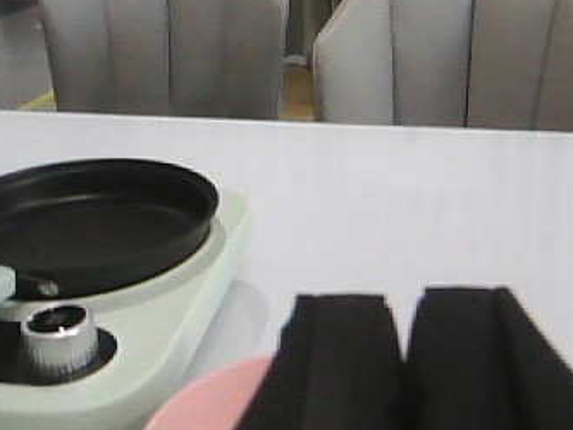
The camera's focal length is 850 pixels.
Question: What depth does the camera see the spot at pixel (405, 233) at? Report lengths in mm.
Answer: 672

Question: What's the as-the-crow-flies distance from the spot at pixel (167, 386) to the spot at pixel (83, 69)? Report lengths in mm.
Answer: 1424

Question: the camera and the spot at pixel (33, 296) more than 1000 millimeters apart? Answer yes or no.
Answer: no

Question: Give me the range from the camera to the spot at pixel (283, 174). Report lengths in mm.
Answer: 793

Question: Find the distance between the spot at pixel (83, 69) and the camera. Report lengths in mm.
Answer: 1753

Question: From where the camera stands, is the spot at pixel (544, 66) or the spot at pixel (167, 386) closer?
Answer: spot at pixel (167, 386)

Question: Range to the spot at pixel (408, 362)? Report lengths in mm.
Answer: 102

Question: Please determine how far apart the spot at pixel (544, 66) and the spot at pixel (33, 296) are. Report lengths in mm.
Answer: 982

